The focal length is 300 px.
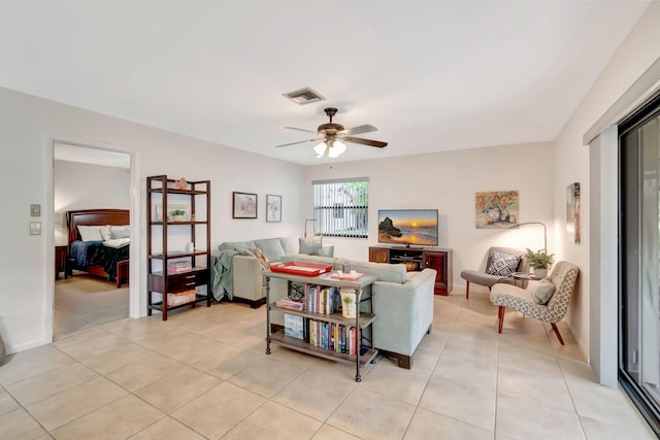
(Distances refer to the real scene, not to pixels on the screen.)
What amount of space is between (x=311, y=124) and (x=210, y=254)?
2432 mm

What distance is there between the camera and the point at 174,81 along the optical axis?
8.87 feet

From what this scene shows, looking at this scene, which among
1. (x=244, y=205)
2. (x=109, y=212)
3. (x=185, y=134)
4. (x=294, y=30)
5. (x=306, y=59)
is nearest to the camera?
(x=294, y=30)

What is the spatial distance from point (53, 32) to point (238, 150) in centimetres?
335

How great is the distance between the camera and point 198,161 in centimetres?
464

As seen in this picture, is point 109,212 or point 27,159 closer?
point 27,159

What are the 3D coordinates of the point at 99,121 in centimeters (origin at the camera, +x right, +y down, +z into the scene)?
(-270, -116, 351)

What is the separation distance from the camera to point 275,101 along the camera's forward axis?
123 inches

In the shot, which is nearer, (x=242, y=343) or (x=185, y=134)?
(x=242, y=343)

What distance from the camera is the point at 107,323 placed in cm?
371

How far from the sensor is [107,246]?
5836 mm

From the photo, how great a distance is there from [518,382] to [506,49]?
8.35 feet

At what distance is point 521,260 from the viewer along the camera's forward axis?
461 centimetres

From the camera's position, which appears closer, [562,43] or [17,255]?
[562,43]

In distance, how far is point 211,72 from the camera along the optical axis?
99.7 inches

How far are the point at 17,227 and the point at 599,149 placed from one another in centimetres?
528

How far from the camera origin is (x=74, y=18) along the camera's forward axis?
1849 millimetres

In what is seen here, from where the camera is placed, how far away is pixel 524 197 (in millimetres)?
4863

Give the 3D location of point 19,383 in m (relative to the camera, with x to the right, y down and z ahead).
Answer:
(-2.45, 1.29, 2.36)

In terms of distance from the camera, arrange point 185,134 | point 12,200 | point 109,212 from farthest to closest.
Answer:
point 109,212 > point 185,134 > point 12,200

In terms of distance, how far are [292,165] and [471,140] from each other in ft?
11.9

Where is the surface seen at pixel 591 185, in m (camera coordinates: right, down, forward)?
(2.21, -0.29, 2.54)

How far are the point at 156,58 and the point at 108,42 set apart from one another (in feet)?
0.97
